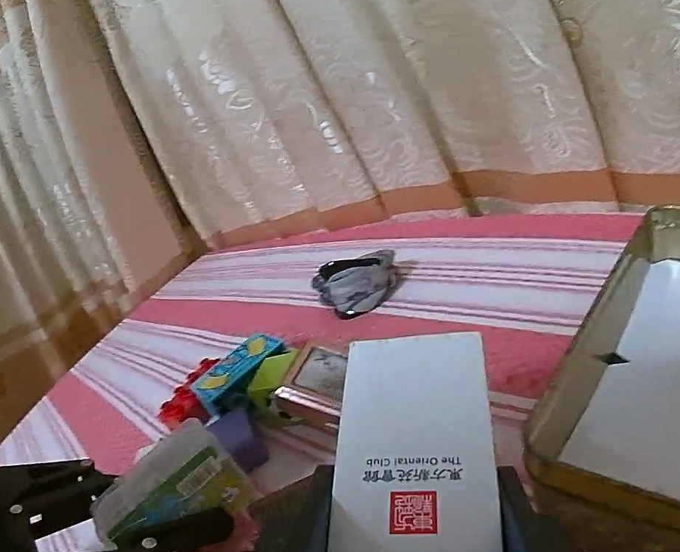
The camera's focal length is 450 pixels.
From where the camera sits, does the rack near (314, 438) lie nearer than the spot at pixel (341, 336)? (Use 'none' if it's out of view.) none
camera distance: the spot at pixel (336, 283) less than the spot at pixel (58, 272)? yes
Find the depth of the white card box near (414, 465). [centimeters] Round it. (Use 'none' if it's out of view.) about 10 centimetres
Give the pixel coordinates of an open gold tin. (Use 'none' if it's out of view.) (583, 385)
